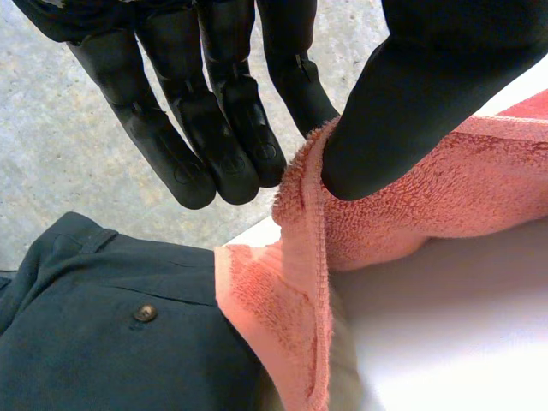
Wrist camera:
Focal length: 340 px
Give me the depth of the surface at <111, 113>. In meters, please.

About 0.516 meters

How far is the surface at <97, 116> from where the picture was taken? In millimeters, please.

About 510 millimeters

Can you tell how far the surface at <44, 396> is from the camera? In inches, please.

About 7.3 inches

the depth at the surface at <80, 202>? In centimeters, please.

About 53.1 centimeters

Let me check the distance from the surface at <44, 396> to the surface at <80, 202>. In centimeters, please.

About 40.5 centimeters

